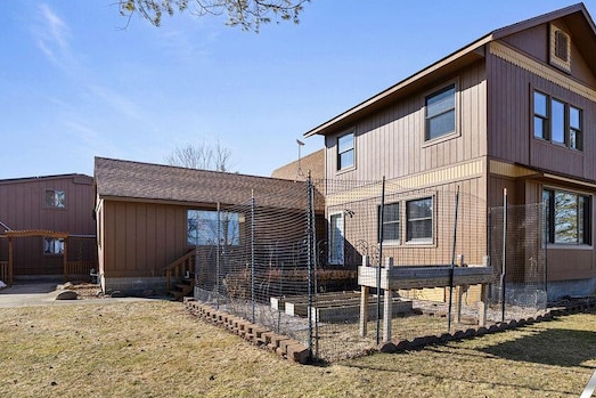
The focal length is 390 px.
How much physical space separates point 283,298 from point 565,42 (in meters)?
10.1

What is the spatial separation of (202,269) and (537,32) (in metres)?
10.4

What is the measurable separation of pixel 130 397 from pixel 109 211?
897cm

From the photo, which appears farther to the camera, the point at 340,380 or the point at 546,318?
the point at 546,318

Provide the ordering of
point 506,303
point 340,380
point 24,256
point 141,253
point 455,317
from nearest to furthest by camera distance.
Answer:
point 340,380
point 455,317
point 506,303
point 141,253
point 24,256

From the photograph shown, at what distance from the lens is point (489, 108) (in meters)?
8.43

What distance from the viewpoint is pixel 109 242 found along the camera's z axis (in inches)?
449

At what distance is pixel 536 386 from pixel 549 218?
721 centimetres

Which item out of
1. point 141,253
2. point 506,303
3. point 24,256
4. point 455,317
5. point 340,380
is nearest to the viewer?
point 340,380

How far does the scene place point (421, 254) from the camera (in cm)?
986

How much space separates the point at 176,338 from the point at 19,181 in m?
17.2

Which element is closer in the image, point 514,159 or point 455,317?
point 455,317

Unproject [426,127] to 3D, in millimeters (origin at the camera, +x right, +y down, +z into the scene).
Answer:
(3288, -1822, 10005)

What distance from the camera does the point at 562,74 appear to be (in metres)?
10.4

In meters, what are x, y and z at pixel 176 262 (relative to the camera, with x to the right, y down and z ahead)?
(-3.63, 1.92, 11.74)

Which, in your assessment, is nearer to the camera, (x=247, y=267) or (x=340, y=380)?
(x=340, y=380)

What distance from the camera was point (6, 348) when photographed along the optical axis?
211 inches

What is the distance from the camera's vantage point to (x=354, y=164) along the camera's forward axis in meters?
12.6

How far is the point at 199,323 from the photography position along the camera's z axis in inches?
278

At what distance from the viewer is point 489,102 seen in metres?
8.43

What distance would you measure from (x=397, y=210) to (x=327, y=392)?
307 inches

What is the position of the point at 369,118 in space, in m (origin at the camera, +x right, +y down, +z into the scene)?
(2.19, -2.45, 11.98)

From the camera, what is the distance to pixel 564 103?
34.1 ft
